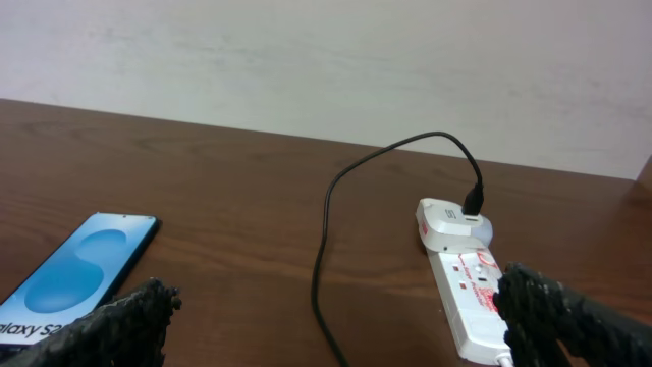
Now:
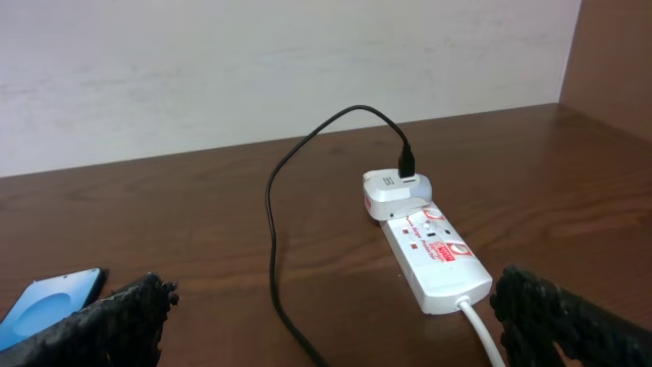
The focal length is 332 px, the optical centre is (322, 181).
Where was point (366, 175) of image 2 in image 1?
[423, 201]
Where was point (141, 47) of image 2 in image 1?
[239, 22]
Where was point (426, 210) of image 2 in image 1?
[480, 253]
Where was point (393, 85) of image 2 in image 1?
[467, 118]
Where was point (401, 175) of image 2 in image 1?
[464, 212]
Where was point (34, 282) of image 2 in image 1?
[97, 213]
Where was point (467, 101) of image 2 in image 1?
[537, 154]
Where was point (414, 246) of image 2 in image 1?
[462, 286]
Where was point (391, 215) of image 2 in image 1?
[445, 248]
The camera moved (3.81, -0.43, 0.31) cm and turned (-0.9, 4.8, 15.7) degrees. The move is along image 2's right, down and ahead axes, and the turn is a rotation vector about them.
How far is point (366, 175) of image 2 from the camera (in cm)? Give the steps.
Same point in image 1: (423, 201)
Lens distortion: small
Without the rotation = (423, 201) rotated by (0.9, -4.8, -15.7) degrees = (395, 172)
Disparity in x = 395 − 366 = 29 px
Pixels from centre = 395 − 322 = 73 px
Depth = (focal length × move right − pixels from centre × move ahead) / disparity = (332 × 3.81 − 73 × 0.31) / 29 = (1264.92 − 22.63) / 29 = 1242.29 / 29 = 42.8 cm
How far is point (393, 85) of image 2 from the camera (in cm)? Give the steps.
Same point in image 1: (467, 118)
Lens distortion: small
Without the rotation = (467, 118) rotated by (0.9, -4.8, -15.7) degrees = (414, 82)
Disparity in x = 414 − 393 = 21 px
Pixels from centre = 414 − 322 = 92 px
Depth = (focal length × move right − pixels from centre × move ahead) / disparity = (332 × 3.81 − 92 × 0.31) / 21 = (1264.92 − 28.52) / 21 = 1236.4 / 21 = 58.9 cm
